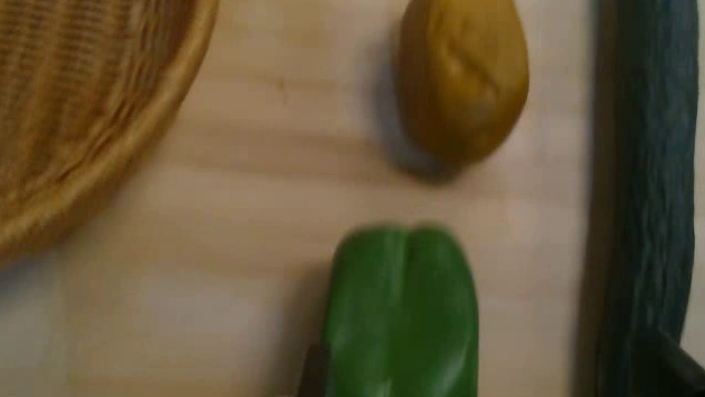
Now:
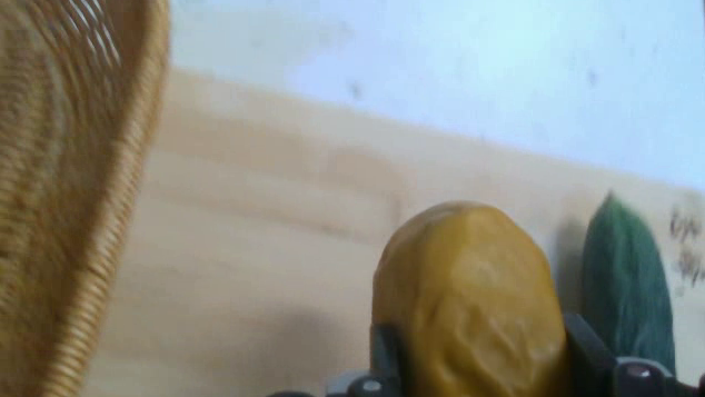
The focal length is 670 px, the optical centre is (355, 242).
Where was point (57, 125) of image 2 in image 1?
out of view
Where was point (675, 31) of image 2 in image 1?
out of view
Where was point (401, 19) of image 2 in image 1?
out of view
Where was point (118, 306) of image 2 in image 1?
[228, 2]
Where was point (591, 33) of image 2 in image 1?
out of view
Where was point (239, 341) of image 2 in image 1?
[327, 26]
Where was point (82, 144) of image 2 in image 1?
out of view
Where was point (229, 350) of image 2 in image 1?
[320, 33]
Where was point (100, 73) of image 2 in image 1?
out of view
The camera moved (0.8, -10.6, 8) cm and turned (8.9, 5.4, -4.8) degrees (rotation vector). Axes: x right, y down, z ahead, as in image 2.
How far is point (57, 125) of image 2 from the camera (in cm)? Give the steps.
Same point in image 1: out of view, so can't triangulate
Depth by eye: about 29.3 cm
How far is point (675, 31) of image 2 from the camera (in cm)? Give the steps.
Same point in image 1: out of view, so can't triangulate
Depth by eye: about 44.3 cm
